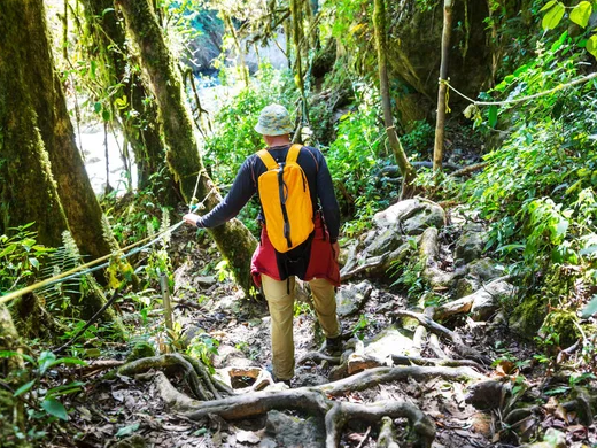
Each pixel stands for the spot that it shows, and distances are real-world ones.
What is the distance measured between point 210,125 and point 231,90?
453cm

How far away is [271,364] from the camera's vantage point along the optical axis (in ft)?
15.0

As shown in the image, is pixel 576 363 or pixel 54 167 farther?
pixel 54 167

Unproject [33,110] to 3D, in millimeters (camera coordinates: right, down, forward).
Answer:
(-2092, -894, 4053)

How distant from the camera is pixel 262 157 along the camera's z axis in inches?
150

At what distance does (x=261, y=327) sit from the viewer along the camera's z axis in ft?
18.8

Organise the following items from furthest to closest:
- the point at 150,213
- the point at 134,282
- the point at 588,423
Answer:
the point at 150,213 → the point at 134,282 → the point at 588,423

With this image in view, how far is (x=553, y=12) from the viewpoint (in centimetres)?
243

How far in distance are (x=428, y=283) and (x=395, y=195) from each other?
3.01 metres

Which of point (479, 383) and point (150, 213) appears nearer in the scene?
point (479, 383)

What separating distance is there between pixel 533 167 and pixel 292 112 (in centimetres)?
818

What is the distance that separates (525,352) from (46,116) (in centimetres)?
415

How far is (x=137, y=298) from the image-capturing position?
3725 millimetres

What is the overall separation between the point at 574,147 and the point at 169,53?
4219 millimetres

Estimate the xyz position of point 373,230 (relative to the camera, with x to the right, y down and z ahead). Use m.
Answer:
(1.00, 0.08, 6.81)

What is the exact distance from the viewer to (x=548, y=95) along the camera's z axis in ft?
14.3

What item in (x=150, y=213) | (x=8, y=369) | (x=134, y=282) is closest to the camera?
(x=8, y=369)

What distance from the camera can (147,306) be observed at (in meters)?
3.99

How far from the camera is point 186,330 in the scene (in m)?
5.60

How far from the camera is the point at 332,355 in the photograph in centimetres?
468

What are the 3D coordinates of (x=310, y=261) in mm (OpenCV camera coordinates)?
(97, 299, 4106)

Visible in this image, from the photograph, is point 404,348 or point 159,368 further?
point 404,348

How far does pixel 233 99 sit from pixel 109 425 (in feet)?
29.7
